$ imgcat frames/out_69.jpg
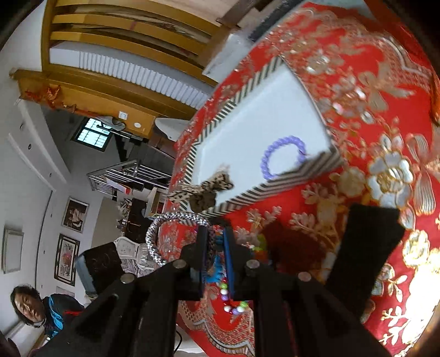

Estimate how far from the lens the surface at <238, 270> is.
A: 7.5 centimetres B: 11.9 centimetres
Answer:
A
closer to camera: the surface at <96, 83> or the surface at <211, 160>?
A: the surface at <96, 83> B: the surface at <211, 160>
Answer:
B
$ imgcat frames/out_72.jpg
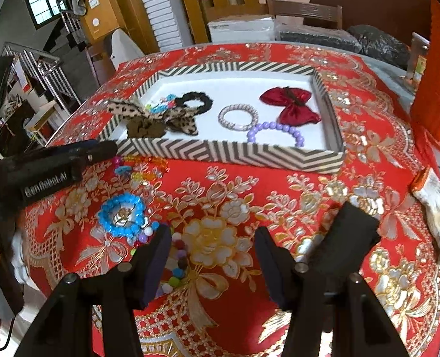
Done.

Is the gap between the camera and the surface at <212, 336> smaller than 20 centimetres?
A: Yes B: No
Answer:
A
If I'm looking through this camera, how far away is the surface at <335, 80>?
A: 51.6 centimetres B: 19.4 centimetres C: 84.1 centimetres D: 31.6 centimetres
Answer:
D
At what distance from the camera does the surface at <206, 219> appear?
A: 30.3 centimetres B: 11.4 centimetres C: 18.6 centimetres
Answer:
C
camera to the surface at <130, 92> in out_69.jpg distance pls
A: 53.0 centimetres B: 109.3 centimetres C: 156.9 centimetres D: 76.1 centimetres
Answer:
B
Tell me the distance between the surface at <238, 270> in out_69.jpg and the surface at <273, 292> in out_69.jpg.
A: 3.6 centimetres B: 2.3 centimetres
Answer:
B
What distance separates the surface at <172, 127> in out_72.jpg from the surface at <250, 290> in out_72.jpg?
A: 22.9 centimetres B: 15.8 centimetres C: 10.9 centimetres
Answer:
A
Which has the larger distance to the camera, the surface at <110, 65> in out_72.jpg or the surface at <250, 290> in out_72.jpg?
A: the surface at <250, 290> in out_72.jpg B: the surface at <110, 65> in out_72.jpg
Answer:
B
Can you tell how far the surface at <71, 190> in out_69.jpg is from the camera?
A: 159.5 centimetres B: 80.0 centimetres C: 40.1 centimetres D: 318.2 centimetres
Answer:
D
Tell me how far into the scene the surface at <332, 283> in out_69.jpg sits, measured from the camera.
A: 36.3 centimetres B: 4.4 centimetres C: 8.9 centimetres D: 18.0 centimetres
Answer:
C
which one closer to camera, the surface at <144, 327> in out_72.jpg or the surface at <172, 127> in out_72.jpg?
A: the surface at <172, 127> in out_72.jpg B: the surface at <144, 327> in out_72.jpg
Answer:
B
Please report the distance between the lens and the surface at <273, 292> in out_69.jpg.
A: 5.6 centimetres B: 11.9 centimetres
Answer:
A
